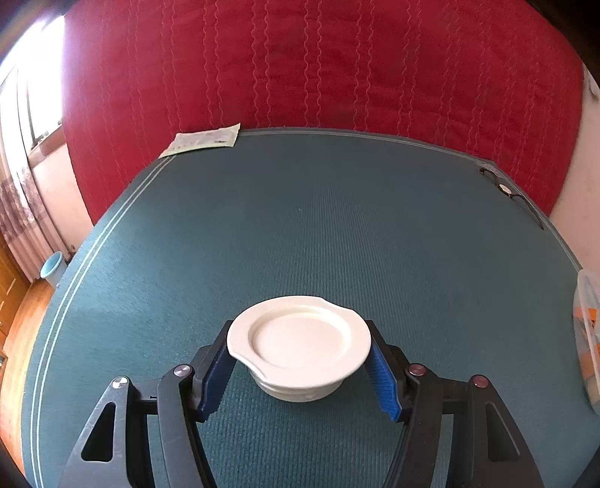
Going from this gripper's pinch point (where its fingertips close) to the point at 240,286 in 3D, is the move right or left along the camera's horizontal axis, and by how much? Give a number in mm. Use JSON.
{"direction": "left", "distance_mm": 42}

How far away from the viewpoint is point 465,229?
21.1cm

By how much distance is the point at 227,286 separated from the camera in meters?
0.158

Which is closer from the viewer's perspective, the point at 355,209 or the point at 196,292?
the point at 196,292

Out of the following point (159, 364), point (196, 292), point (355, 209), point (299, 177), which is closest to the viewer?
point (159, 364)

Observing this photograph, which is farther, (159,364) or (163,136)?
(163,136)

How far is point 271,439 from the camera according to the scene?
0.093m

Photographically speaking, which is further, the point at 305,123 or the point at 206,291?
the point at 305,123

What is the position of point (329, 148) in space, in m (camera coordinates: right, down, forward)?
(0.044, -0.179, 0.331)

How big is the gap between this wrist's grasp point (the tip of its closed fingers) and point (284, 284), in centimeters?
3.8

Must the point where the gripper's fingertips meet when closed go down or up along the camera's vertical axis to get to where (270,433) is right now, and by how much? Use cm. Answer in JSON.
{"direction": "down", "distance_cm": 5.3}

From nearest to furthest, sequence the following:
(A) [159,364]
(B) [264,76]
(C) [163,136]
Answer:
(A) [159,364] → (B) [264,76] → (C) [163,136]

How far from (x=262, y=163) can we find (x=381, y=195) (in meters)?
0.163

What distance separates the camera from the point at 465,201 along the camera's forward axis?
0.254 metres

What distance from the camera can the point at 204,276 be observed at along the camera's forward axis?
16.3cm

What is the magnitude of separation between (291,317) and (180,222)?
0.164 meters

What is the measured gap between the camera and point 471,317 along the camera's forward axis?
0.458ft

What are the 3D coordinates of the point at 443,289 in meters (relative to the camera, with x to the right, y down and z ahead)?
(0.112, 0.022, 0.157)

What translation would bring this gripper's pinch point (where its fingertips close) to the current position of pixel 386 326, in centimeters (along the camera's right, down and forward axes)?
(5.5, 0.7, 0.8)

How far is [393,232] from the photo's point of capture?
202mm

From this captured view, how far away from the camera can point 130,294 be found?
5.82 inches

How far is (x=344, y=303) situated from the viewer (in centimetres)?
15.1

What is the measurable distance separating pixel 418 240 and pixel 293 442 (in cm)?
18.9

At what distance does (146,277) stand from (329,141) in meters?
0.343

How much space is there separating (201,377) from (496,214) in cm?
37.8

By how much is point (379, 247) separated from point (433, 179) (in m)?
0.197

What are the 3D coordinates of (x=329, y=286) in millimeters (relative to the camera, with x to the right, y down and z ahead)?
(19, 17, 160)
